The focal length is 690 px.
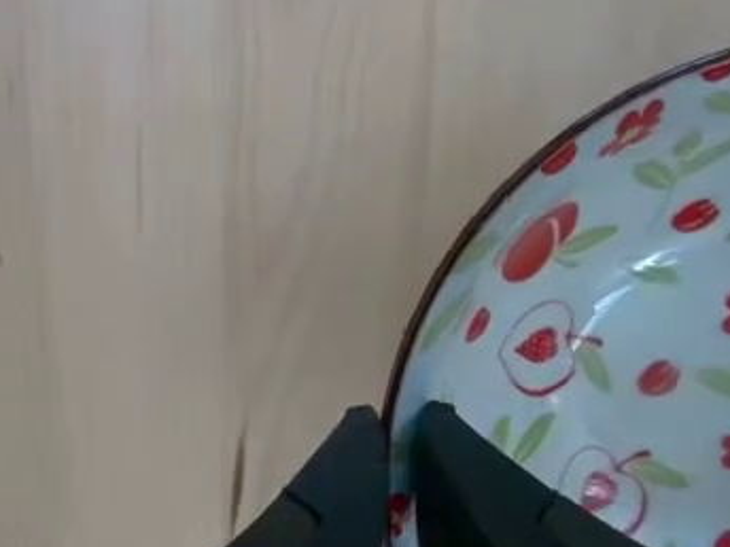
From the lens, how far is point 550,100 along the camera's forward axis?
16.0 cm

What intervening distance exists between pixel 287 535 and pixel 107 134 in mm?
132

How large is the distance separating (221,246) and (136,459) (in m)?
0.063

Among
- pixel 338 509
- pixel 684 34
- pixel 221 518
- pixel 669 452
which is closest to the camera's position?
pixel 338 509

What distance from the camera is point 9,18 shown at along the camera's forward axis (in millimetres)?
162

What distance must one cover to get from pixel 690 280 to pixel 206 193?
106 mm

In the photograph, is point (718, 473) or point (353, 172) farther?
point (353, 172)

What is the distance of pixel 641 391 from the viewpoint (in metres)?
0.128

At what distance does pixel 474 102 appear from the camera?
161mm

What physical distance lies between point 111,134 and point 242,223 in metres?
0.039

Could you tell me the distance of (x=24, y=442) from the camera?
0.179 meters

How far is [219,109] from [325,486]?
0.115 m

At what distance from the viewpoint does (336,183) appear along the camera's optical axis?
6.49 inches

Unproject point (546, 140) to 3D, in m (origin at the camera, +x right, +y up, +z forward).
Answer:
(0.040, 0.030, 0.161)

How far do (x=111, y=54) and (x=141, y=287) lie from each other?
5.7 centimetres

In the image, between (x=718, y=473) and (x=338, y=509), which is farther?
(x=718, y=473)

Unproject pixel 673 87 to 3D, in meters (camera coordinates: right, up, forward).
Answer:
(0.044, 0.027, 0.105)

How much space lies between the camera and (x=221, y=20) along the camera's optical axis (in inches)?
6.31

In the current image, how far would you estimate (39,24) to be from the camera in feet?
0.532

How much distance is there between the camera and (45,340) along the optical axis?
0.174 m

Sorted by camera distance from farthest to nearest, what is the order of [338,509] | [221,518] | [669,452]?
[221,518] → [669,452] → [338,509]

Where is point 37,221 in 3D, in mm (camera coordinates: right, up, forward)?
(-84, 13, 169)
